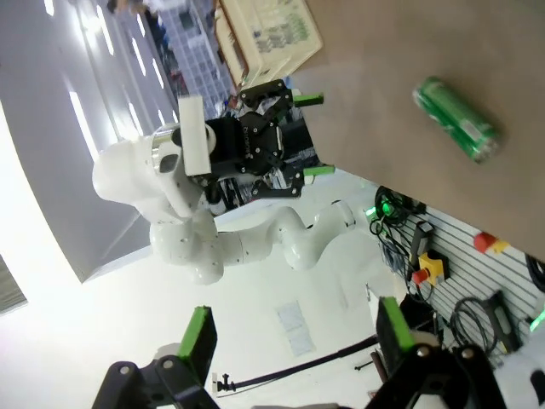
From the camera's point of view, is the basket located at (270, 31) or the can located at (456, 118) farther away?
basket
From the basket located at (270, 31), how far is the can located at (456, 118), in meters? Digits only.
0.52
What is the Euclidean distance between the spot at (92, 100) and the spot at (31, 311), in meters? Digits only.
2.50
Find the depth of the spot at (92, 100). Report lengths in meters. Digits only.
3.13
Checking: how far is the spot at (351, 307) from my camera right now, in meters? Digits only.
2.38
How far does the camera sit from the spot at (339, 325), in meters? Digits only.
2.41
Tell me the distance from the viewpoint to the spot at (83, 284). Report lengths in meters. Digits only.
1.95
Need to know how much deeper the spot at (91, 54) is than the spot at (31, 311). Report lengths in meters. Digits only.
1.36
